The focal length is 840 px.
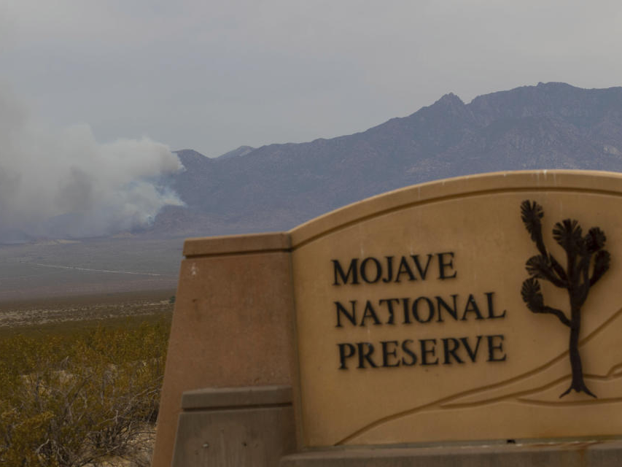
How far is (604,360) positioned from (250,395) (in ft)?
12.1

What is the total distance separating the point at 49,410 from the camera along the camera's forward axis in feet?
38.9

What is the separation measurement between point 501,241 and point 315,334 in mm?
2239

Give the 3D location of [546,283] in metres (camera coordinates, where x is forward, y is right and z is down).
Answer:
(8.77, 2.46, 0.52)

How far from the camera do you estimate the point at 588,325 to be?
8.73 metres

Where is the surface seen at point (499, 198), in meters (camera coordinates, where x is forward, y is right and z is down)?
(8.93, 2.00, -0.37)

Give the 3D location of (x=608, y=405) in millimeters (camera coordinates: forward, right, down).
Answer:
(8629, 3052, 1762)

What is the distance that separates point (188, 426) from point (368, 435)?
6.37 feet

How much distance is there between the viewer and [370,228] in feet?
30.1

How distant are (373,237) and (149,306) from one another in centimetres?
6342

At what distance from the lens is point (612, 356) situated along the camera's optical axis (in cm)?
865

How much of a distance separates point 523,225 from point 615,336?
146cm

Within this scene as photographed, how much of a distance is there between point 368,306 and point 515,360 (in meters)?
1.64

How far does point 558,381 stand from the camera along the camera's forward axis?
874 centimetres

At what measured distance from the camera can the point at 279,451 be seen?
29.1 feet

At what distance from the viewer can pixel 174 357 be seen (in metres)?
9.31

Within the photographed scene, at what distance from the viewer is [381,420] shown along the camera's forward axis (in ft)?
29.6

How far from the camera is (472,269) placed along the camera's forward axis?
896cm
